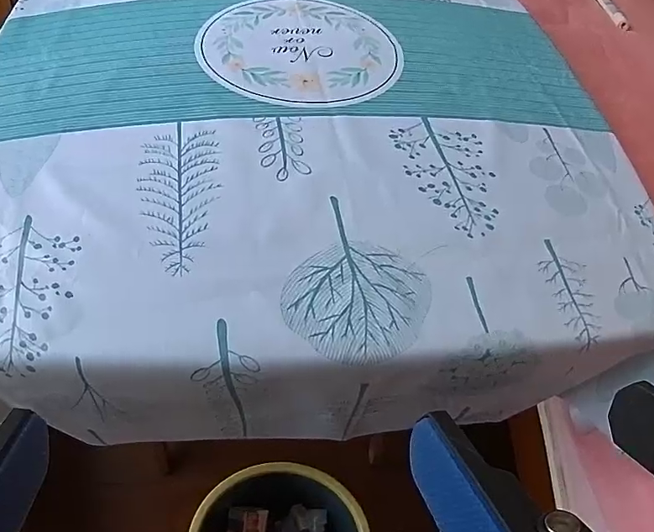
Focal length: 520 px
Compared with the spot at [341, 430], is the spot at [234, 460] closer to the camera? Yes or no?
no
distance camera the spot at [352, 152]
~403 millimetres
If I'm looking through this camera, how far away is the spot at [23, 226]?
~328 millimetres
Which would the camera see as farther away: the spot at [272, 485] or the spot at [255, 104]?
the spot at [272, 485]
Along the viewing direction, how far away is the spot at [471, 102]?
~463 millimetres
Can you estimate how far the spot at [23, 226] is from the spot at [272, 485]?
~523 millimetres
